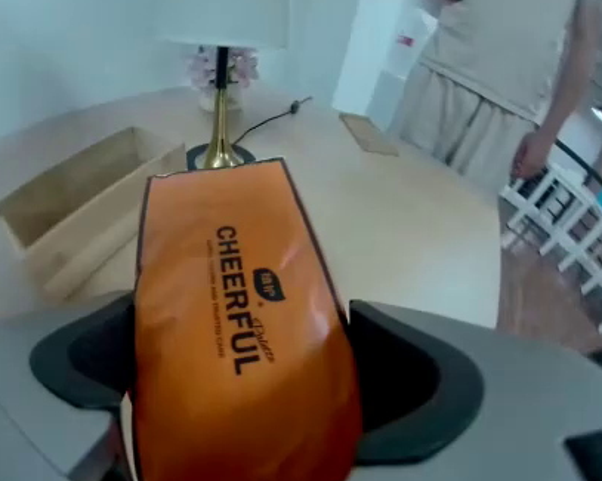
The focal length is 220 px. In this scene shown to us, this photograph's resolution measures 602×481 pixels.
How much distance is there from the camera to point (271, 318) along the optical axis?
86mm

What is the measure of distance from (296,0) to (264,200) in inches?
41.80

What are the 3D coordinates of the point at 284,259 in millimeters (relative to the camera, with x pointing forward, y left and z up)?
(101, 7, -9)

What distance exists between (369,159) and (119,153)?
0.490 metres

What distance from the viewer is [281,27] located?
0.525ft

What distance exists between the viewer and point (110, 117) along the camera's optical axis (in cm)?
36.1

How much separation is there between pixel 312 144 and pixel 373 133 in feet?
0.765

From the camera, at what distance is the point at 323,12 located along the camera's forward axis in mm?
642

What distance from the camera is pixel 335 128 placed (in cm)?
55.4

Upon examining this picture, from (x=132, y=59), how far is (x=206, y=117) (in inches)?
13.11

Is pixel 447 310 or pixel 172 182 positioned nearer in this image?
pixel 172 182

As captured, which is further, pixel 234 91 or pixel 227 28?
pixel 234 91

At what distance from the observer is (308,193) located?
0.355 meters

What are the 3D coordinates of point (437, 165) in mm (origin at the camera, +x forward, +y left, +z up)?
(562, -381, 188)

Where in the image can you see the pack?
(234, 363)

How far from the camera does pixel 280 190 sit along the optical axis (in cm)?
11.6

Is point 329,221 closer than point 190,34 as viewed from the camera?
No

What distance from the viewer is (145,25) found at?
34.0 cm
